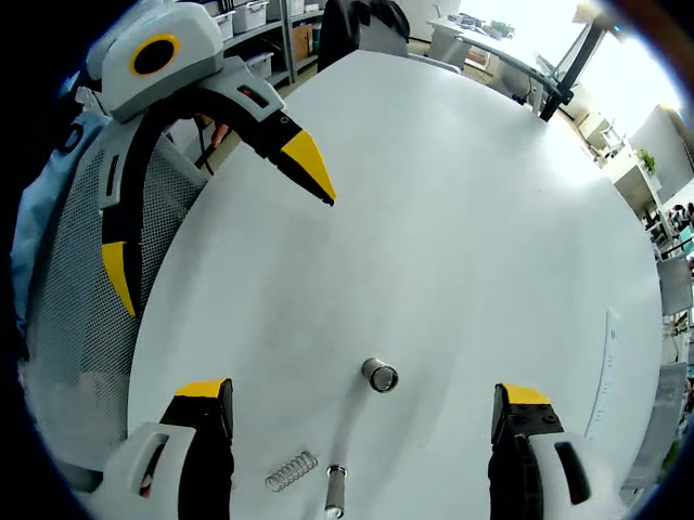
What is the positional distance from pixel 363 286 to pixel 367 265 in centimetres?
1.7

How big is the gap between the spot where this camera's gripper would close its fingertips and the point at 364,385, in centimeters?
3.7

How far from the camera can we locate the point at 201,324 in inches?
6.40

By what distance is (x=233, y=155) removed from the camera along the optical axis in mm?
216

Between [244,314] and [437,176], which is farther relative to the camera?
[437,176]

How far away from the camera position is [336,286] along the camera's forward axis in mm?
178

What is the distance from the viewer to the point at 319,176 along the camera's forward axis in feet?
0.42

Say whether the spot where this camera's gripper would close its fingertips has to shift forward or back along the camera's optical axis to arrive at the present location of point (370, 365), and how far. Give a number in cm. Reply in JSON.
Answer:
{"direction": "forward", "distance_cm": 2.6}

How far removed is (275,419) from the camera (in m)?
0.14

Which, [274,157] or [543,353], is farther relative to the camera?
[543,353]

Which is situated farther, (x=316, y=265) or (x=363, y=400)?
(x=316, y=265)

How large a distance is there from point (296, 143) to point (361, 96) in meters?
0.23

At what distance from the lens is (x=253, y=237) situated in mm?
187

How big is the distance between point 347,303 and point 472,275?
0.367ft

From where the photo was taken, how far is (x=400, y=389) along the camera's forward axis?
158 mm

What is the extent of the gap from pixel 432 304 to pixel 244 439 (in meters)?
0.19

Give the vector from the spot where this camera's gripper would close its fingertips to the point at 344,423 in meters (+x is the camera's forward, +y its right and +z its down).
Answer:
(0.023, -0.014, 0.049)

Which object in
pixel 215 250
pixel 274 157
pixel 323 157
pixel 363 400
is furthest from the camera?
pixel 323 157

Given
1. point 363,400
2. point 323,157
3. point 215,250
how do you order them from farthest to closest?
point 323,157, point 215,250, point 363,400

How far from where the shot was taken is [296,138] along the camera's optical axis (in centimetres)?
11.4

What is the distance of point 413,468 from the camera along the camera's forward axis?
0.14 meters

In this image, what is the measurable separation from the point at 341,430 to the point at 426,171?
25.3 centimetres

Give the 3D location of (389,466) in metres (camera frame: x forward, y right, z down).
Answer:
(0.137, 0.026, 0.153)

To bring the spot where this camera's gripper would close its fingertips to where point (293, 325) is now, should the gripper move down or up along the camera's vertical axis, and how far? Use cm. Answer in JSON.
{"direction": "up", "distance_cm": 2.4}

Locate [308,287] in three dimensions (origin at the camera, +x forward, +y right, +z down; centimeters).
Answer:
(17.7, -3.8, 0.9)

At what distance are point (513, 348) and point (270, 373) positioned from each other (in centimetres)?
21.0

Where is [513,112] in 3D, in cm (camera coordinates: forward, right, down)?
(29.4, 31.7, -33.5)
